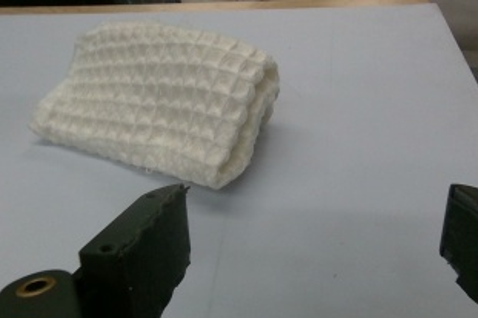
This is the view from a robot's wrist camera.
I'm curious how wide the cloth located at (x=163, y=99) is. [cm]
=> 8.3 centimetres
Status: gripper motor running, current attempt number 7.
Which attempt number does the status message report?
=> Attempt 7
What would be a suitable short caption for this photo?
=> Folded waffle-textured cloth before a gripper
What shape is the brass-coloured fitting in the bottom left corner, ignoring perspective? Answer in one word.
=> Round
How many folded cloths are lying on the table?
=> There is one folded cloth on the table.
